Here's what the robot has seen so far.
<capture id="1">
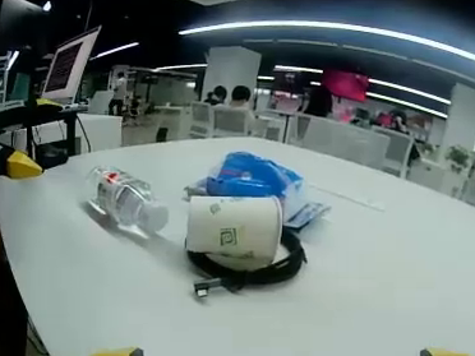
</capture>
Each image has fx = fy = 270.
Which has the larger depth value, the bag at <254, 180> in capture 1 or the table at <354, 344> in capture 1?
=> The bag
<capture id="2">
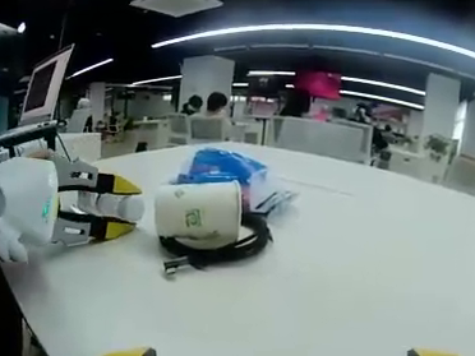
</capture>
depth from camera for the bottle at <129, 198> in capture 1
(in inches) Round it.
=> ~12 inches
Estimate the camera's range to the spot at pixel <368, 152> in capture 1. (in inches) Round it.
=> ~60 inches
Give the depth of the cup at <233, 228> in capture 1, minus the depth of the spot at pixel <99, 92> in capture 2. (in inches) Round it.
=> -201 inches
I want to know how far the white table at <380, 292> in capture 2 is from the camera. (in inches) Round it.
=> ~9 inches
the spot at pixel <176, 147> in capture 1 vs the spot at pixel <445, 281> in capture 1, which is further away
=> The spot at pixel <176, 147> in capture 1
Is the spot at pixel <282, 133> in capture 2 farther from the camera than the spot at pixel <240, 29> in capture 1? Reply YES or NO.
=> NO
